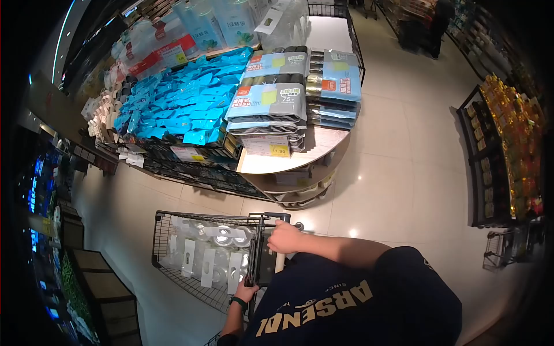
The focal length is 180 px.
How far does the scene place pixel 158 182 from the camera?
1.799 meters

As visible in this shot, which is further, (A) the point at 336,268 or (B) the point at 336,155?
(B) the point at 336,155

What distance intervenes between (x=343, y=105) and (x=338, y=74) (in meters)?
0.095

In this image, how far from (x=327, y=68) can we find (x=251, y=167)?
393mm

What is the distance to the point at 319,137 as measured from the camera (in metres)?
0.568

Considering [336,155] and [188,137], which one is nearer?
[188,137]

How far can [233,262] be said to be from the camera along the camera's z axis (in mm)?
775

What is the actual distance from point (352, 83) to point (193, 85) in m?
0.552

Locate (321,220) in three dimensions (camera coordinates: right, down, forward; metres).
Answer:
(0.316, 0.388, 1.434)

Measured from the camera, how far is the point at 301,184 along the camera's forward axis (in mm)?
829

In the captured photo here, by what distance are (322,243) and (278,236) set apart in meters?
0.131

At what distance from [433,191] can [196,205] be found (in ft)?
7.724

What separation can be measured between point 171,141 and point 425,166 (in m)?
1.965

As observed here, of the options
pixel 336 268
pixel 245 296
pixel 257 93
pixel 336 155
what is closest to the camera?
pixel 336 268

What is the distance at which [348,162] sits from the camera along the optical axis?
1.514 meters

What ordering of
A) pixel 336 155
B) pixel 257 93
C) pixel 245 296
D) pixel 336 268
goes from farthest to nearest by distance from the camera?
pixel 336 155 → pixel 245 296 → pixel 257 93 → pixel 336 268

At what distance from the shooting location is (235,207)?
5.047ft

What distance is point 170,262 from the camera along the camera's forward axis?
2.522 feet

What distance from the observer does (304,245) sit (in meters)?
0.460

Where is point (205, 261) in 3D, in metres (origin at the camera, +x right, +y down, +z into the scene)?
(-0.395, 0.442, 0.758)

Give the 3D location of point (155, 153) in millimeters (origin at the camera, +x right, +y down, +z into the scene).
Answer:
(-787, -127, 877)

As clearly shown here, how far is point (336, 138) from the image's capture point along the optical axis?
55.7 cm

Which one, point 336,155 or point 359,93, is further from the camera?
point 336,155
